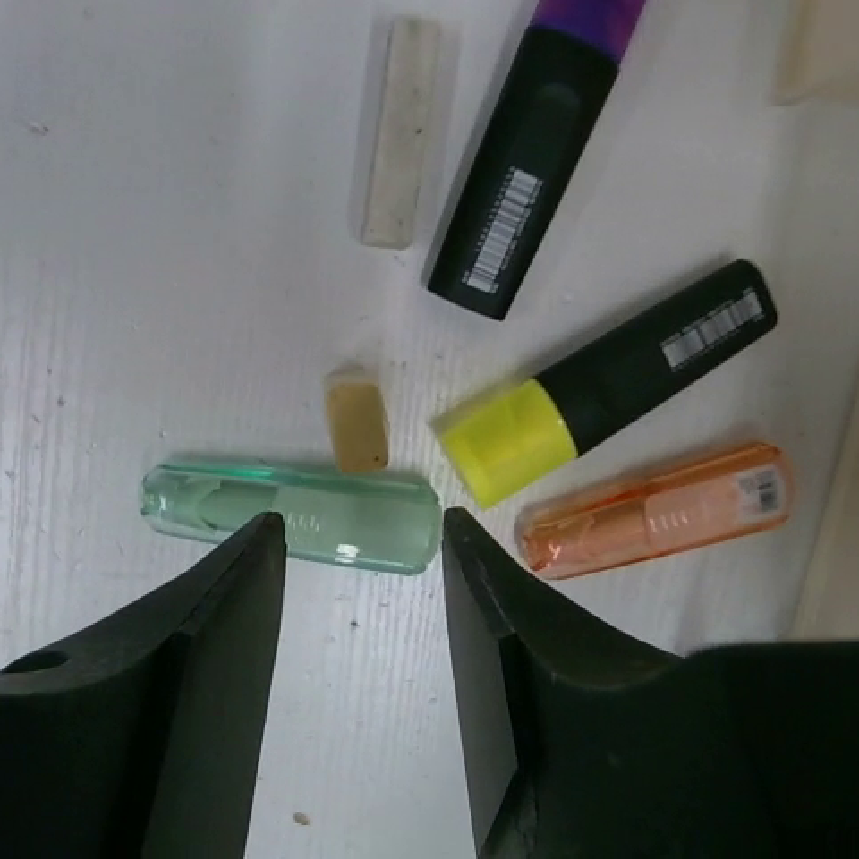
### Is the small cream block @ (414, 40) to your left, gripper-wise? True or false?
false

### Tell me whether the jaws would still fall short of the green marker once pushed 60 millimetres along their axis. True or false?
false

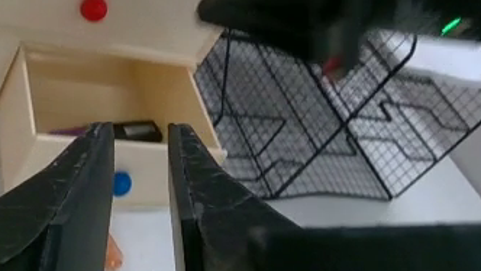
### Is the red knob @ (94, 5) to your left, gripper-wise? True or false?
true

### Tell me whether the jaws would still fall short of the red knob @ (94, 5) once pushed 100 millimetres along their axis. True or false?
true

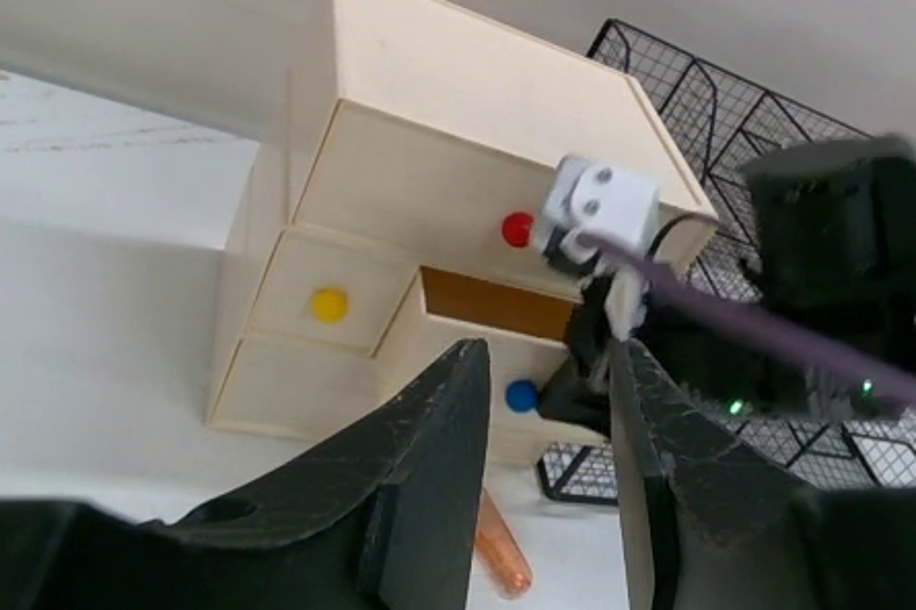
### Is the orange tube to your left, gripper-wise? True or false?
true

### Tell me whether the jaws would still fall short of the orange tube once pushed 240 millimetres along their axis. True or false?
false

